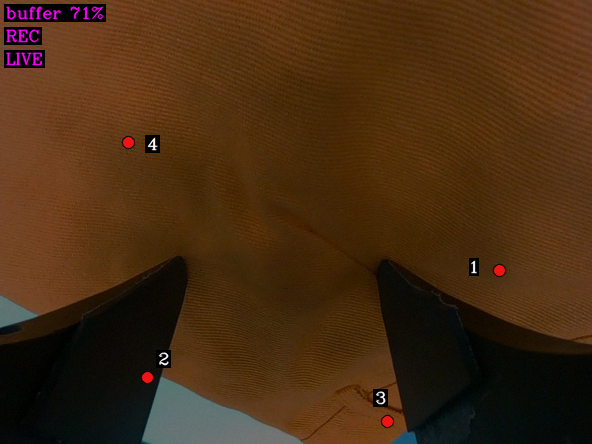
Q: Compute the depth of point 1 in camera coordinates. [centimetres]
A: 14.0
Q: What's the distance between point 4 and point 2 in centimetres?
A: 8.1
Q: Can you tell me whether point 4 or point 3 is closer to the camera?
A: point 4
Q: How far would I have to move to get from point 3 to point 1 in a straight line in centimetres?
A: 9.4
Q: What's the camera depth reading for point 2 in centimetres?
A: 11.3
